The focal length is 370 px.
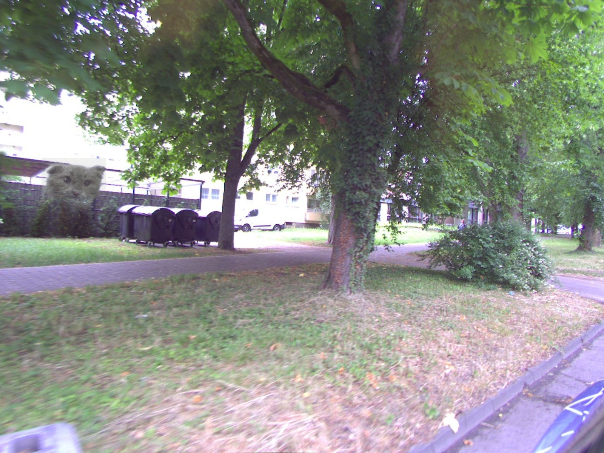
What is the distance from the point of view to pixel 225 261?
10297mm

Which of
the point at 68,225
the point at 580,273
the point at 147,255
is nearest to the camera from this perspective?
the point at 147,255

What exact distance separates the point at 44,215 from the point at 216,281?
1066 centimetres

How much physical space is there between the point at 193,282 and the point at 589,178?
2235cm

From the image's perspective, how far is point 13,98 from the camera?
2561 millimetres

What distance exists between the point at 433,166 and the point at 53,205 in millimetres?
14022

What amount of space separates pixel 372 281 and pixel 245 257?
4.80 meters

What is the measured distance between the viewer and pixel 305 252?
13893 mm

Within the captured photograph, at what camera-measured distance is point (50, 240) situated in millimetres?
12693

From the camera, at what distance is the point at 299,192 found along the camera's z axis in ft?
40.6

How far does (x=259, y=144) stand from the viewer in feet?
46.5

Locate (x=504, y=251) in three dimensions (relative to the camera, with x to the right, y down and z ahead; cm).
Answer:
(454, 53, 878)

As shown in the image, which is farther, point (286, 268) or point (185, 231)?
point (185, 231)

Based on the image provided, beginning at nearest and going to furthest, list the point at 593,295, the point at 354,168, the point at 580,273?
the point at 354,168
the point at 593,295
the point at 580,273

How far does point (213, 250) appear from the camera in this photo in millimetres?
12314

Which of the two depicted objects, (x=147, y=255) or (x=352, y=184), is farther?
(x=147, y=255)

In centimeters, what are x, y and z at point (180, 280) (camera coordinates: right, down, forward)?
(-228, 98, 691)

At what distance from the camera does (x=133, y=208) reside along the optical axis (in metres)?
13.5

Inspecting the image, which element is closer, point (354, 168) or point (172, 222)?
point (354, 168)

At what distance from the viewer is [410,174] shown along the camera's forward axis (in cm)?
751

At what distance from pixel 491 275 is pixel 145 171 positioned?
34.6 ft

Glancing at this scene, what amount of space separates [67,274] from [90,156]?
186 feet

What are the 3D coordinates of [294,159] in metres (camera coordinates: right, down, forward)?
(-0.22, -1.74, 10.12)
